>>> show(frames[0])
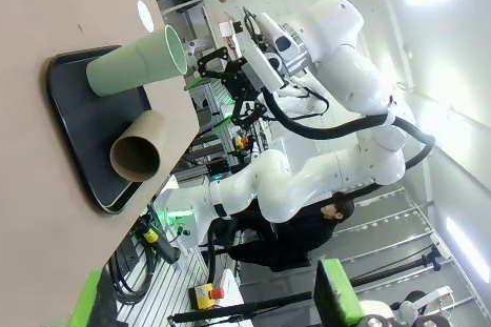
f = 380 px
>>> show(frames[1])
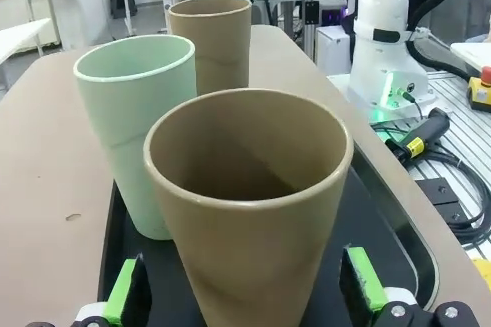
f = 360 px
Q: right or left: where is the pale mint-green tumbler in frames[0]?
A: left
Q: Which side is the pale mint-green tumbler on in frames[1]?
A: left
